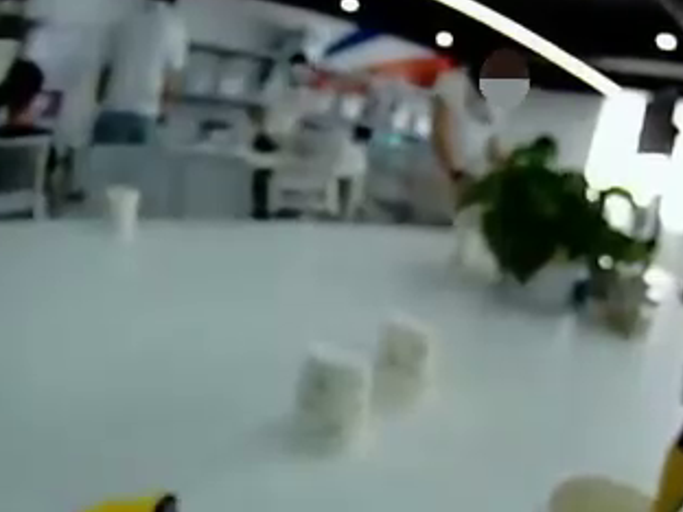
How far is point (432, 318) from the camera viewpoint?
2.308ft

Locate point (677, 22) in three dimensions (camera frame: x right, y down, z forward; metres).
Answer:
(2.843, -2.227, 2.997)

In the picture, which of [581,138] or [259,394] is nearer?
[259,394]

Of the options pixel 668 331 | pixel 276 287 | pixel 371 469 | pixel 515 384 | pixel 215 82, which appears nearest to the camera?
pixel 371 469

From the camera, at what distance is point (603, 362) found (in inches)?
24.52

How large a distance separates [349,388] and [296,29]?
540.7 cm

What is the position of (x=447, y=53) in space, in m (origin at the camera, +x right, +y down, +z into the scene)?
(1.288, -2.698, 5.640)

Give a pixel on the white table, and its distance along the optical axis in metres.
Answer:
(121, 353), 0.462 metres

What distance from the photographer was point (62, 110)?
263.0 centimetres

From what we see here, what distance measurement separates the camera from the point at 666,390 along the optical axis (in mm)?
539

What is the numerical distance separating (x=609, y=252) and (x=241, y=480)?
741 mm

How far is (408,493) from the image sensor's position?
0.322 metres

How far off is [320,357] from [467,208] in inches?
26.10

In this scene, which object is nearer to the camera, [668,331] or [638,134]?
[668,331]

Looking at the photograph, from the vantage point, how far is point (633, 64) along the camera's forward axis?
12.986ft

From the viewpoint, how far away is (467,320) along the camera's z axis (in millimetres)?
718

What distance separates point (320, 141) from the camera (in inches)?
122.23

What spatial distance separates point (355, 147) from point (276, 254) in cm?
235.5
